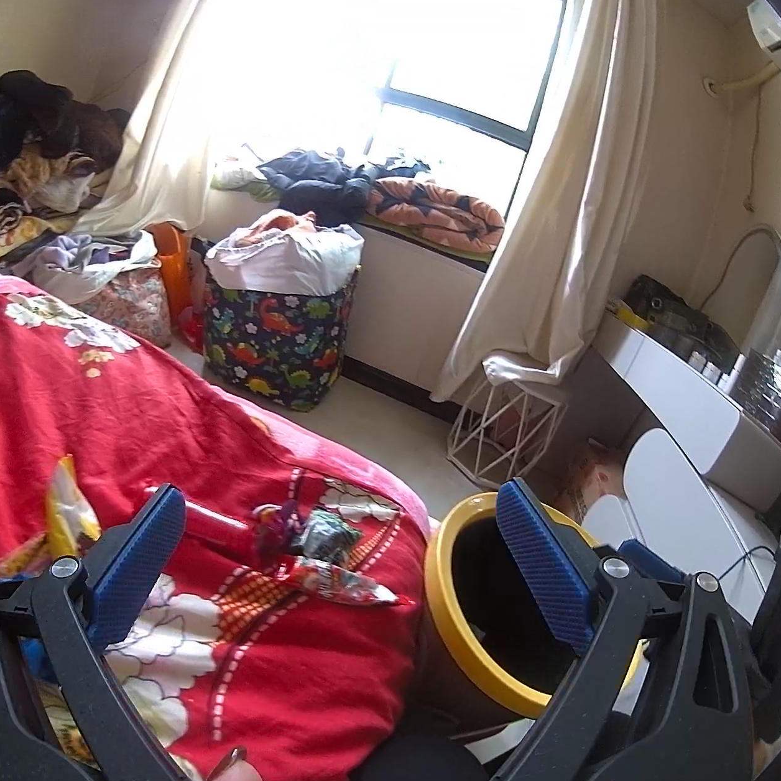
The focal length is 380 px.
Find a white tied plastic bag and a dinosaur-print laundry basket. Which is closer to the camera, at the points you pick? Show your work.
White tied plastic bag: at (293, 262), depth ≈ 109.3 cm
Dinosaur-print laundry basket: at (279, 346), depth ≈ 121.9 cm
Comparison: 109.3 < 121.9
Closer to the camera: white tied plastic bag
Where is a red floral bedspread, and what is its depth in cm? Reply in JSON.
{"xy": [255, 666], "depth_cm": 19.0}
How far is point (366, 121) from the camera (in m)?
1.854
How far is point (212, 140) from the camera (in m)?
1.370
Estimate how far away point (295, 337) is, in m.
1.203
